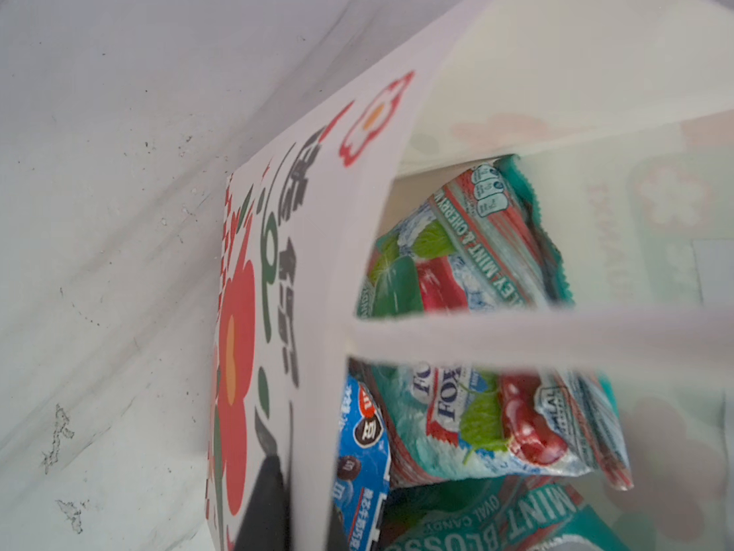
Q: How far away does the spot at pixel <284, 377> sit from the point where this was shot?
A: 3.8 in
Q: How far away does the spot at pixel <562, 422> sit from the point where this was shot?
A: 7.5 in
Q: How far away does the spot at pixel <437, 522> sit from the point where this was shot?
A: 8.2 in
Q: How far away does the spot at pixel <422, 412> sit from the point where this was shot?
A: 7.3 in
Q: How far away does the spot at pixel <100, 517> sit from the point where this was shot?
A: 12.9 in
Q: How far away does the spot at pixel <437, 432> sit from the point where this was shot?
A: 7.2 in
